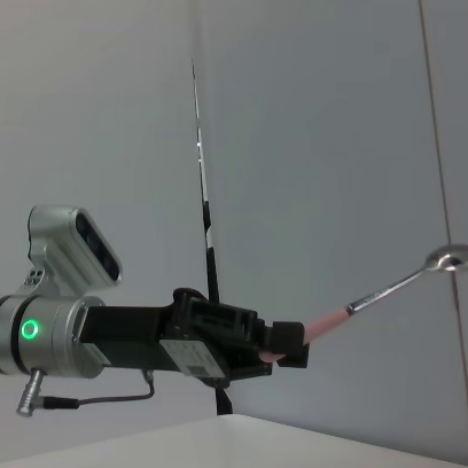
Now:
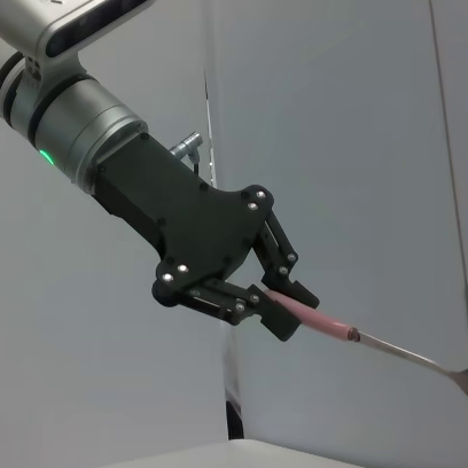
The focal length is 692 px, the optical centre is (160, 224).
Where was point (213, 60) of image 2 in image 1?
[201, 36]
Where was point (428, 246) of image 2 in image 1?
[415, 220]
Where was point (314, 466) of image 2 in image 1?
[302, 439]
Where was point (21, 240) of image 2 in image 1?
[8, 219]
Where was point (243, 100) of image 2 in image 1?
[231, 77]
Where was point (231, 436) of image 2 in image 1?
[219, 412]
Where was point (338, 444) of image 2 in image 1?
[326, 418]
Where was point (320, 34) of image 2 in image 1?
[308, 9]
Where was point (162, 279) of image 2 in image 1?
moved
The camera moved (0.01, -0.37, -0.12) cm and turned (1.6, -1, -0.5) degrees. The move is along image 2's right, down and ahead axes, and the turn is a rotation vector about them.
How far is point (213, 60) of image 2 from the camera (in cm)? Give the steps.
In image 1: (201, 36)
Lens distortion: small
Without the rotation = (201, 36) rotated by (-1.6, 1, 0.5) degrees = (214, 57)
Disparity in y = 57 - 60 = -3 px, too small to triangulate
Estimated depth ≈ 108.8 cm
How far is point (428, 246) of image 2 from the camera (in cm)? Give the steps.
In image 1: (415, 220)
Lens distortion: small
Without the rotation = (415, 220) rotated by (-1.6, 1, 0.5) degrees = (429, 242)
Disparity in y = 242 - 246 = -4 px, too small to triangulate
Estimated depth ≈ 75.8 cm
